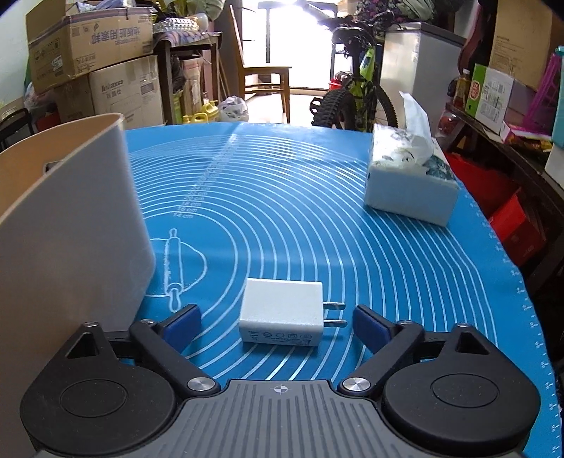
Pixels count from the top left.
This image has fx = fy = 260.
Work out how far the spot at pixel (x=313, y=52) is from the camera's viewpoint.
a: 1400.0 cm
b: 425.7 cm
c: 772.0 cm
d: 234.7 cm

d

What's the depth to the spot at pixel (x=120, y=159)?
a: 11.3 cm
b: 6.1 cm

a

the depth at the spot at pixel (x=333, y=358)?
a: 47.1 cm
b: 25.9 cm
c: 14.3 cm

c

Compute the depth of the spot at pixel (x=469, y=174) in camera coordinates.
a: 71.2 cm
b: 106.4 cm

a

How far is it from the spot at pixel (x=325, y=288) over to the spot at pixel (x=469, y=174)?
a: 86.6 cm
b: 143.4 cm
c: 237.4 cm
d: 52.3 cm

a

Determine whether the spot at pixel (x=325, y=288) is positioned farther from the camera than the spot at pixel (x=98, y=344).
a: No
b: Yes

b

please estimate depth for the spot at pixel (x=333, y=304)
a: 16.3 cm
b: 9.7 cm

a

